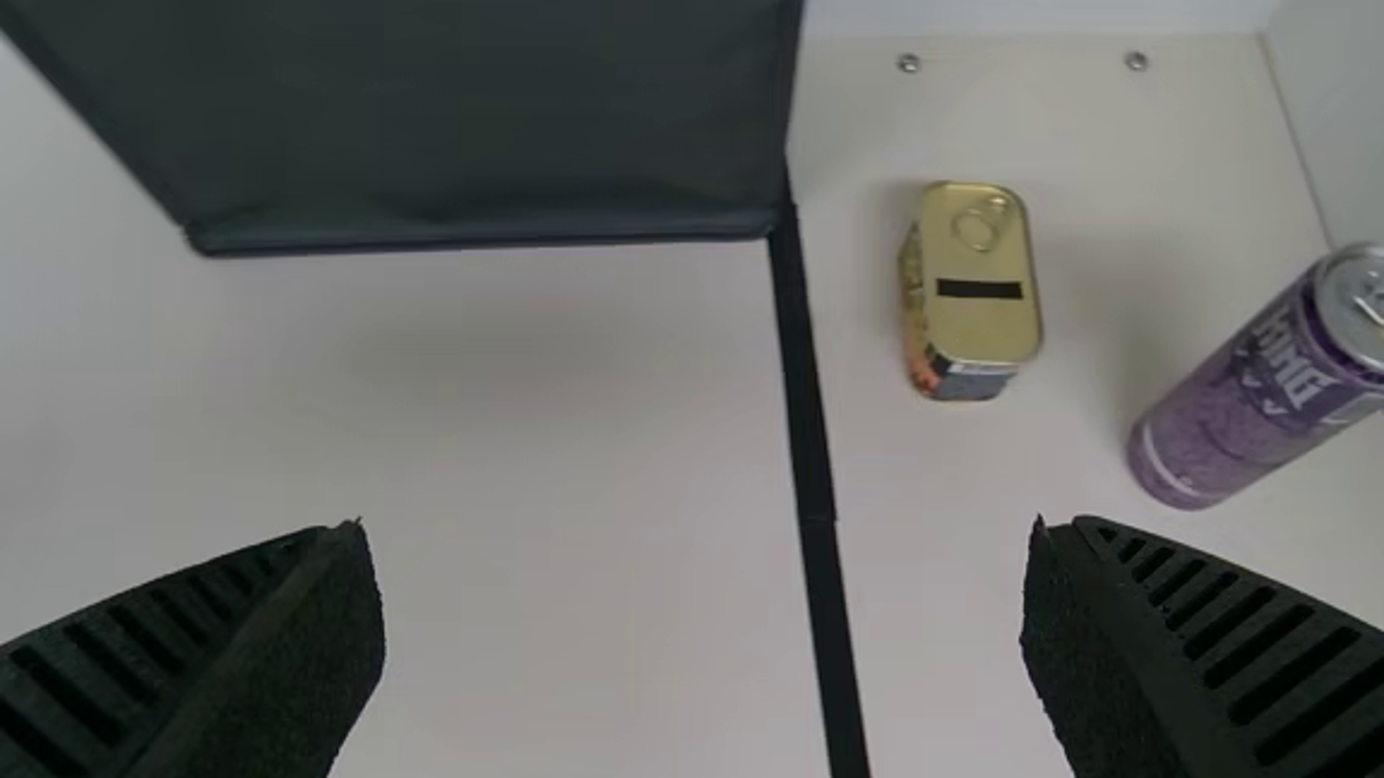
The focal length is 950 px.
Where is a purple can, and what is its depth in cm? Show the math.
Position in the image: (1298, 370)
Endpoints: (1243, 326), (1335, 434)
Apparent size = sqrt((1335 - 1243)^2 + (434 - 326)^2) = 142 px
Real size: about 5.5 cm
Distance from the camera = focal length * real size / apparent size = 950 * 5.5 / 142 = 36.8 cm
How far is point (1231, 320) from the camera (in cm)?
50.9
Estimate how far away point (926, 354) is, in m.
0.45
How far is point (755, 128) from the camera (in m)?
0.43
